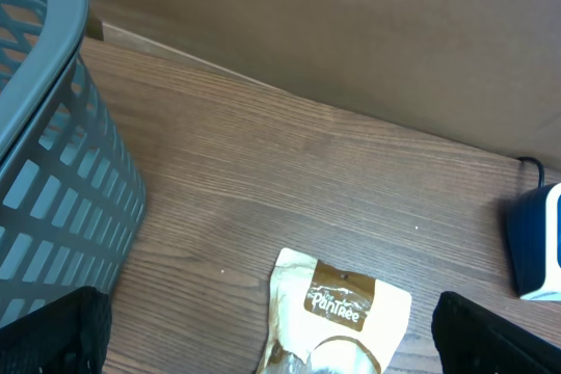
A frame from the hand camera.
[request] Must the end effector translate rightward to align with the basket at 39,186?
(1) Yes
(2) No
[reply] 2
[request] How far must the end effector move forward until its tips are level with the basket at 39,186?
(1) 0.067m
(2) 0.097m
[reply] 2
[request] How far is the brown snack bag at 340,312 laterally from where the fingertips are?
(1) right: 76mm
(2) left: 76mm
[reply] 1
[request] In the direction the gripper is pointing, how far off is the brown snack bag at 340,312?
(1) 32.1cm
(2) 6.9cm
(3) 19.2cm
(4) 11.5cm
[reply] 3
